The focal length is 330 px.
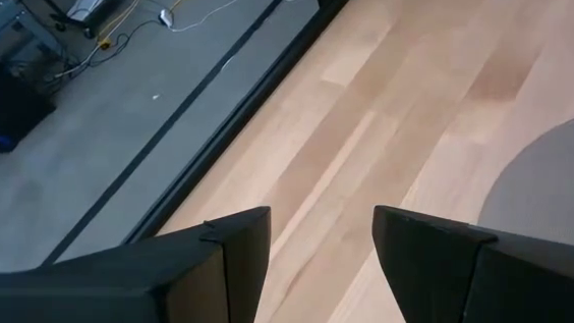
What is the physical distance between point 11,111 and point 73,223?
0.820 metres

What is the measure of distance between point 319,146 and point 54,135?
6.789 ft

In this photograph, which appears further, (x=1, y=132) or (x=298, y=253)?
(x=1, y=132)

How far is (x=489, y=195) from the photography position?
322 mm

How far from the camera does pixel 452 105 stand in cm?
39.0

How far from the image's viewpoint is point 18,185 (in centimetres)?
178.2

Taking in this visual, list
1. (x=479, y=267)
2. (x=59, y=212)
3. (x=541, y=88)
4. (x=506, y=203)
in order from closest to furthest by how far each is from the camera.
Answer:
1. (x=479, y=267)
2. (x=506, y=203)
3. (x=541, y=88)
4. (x=59, y=212)

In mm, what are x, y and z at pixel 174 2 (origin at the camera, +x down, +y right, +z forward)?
(-1151, -815, 2406)

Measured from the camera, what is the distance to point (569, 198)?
0.297 metres

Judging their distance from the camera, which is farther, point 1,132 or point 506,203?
point 1,132

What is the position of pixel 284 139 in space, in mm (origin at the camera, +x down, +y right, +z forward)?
(-30, -3, 451)

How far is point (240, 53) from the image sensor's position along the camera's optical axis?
1834 mm

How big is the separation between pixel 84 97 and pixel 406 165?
2224mm

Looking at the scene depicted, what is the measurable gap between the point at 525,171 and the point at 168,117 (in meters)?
1.625

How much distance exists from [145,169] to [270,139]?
1307 millimetres

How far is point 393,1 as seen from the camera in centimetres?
52.9

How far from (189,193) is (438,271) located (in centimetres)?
41.8

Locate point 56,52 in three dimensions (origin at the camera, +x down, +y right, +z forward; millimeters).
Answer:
(-698, -1478, 2122)

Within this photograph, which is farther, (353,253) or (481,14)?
(481,14)

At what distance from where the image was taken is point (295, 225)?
1.231ft

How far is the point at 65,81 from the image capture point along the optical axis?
2.255 metres

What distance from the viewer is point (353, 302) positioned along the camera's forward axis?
1.023ft

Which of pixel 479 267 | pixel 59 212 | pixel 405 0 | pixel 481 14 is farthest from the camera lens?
pixel 59 212
